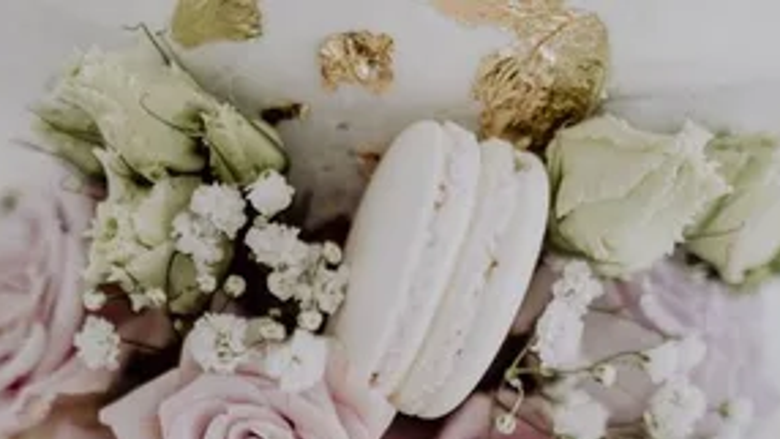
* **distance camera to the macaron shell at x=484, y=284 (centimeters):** 39.5
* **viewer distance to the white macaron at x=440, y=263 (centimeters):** 39.4
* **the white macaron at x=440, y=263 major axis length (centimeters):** 4.1
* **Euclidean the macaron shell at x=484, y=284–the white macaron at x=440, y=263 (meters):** 0.007
